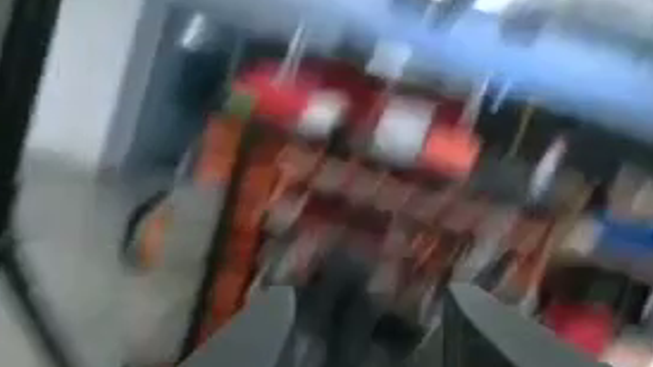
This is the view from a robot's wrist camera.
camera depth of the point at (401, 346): 0.7 metres
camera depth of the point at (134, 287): 4.1 metres
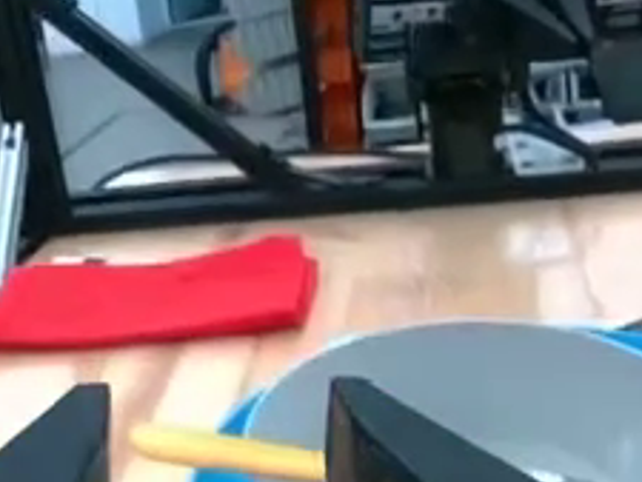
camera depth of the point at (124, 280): 0.7 metres
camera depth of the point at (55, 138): 0.8 metres
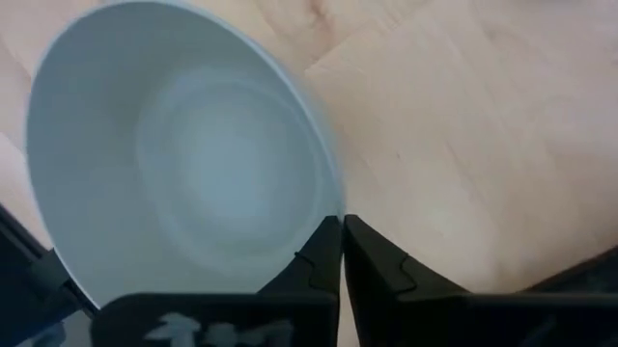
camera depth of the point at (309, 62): 0.2 metres
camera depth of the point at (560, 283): 0.2 metres
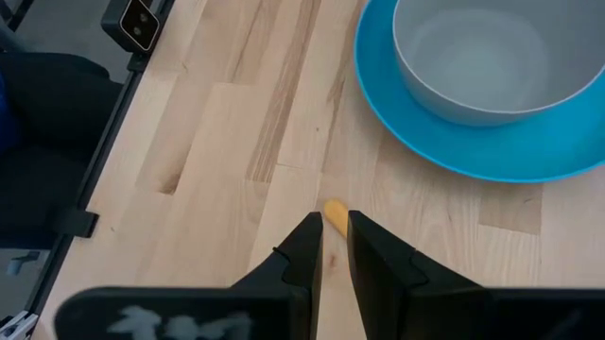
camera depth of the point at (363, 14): 0.3 metres
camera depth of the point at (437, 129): 0.3 metres
